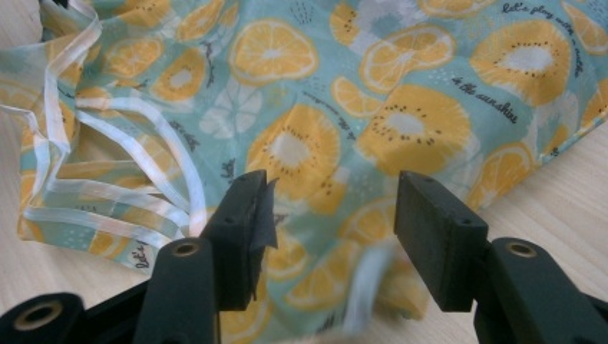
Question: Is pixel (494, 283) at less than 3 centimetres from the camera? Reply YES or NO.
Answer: NO

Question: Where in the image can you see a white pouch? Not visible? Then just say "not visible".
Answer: not visible

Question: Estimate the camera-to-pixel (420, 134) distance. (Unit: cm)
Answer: 13

